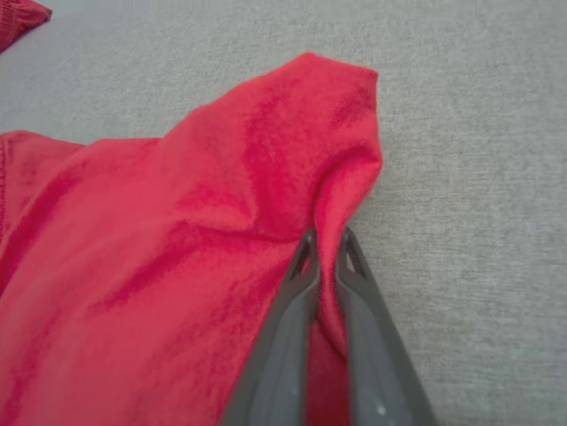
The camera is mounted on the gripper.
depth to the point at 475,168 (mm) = 115
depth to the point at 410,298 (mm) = 106
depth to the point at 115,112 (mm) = 208
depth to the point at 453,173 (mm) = 117
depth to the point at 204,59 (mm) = 203
